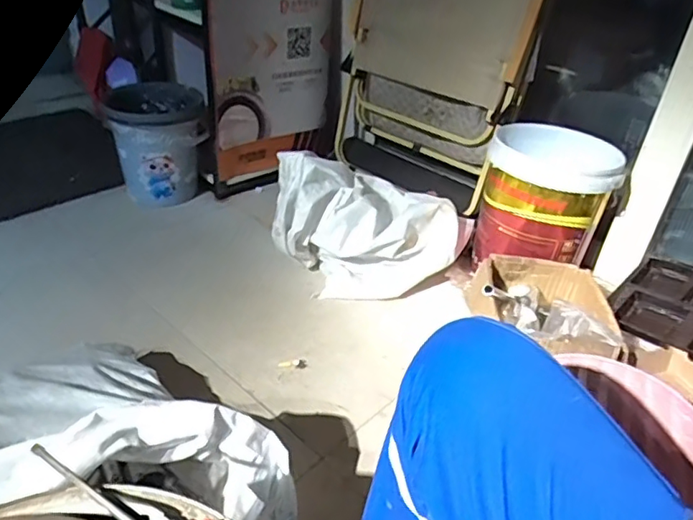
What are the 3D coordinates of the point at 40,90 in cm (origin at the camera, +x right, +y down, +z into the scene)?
(-101.2, -55.9, 182.9)

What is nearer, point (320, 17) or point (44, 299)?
point (44, 299)

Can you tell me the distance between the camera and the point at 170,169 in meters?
1.424

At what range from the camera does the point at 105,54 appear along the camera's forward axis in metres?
1.599

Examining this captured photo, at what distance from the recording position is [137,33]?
151.9 centimetres

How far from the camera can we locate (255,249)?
56.05 inches

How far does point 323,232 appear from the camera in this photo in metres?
1.213

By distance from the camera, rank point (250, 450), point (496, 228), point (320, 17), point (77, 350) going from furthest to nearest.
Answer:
1. point (320, 17)
2. point (496, 228)
3. point (77, 350)
4. point (250, 450)

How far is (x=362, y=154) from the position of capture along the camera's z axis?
1810 millimetres

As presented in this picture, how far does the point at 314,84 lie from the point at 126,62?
0.550 meters

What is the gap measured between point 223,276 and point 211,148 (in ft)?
1.231

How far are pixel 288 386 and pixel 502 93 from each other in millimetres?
829

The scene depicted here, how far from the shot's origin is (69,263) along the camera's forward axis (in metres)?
1.277

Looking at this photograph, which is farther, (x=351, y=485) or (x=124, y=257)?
(x=124, y=257)

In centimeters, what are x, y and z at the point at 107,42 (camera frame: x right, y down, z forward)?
(-69.3, -63.0, 160.1)

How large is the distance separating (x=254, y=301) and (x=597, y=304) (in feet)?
2.457

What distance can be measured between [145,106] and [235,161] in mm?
266

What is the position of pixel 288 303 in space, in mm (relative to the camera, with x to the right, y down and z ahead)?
(-132, 98, 1253)

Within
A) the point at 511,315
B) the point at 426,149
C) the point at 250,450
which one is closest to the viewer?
the point at 250,450

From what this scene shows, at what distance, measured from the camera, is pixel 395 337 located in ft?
3.946

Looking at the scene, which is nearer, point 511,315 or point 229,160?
point 511,315

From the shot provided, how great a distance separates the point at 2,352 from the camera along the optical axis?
998 millimetres

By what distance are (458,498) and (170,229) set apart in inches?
47.27
